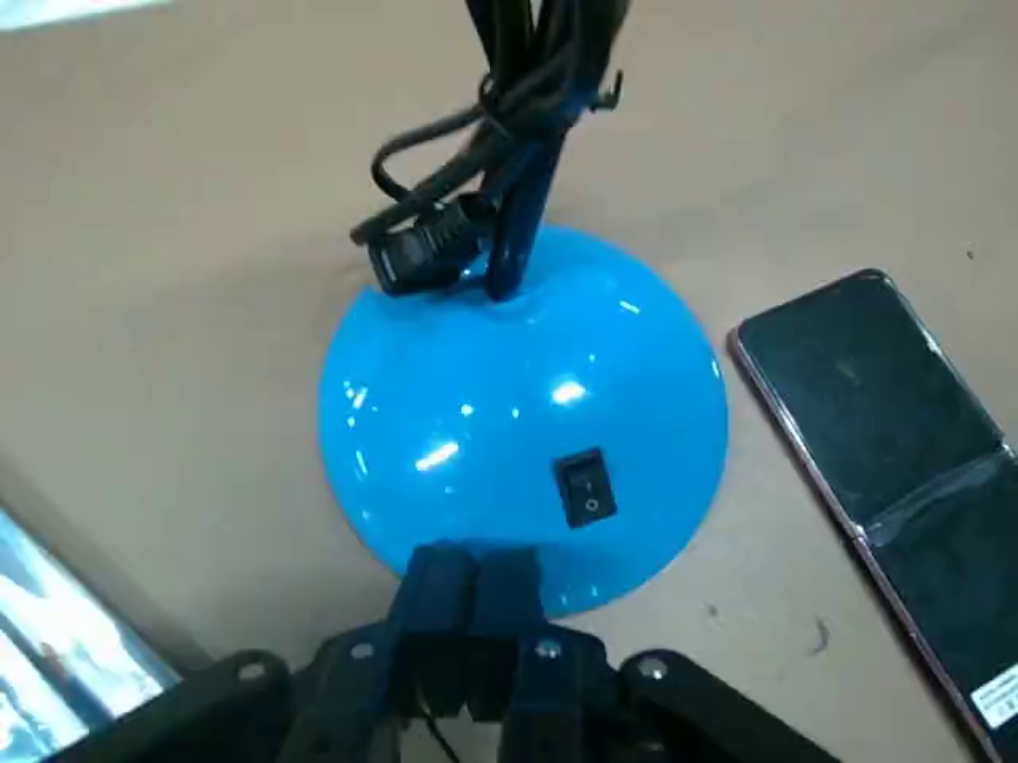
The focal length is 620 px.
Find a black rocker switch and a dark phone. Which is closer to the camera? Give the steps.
Black rocker switch: pixel (586, 484), depth ≈ 17.5 cm
Dark phone: pixel (891, 429), depth ≈ 22.0 cm
Depths: 17.5 < 22.0
Closer to the camera: black rocker switch
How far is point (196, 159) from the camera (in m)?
0.238
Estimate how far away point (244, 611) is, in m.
0.186
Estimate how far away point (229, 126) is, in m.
0.244
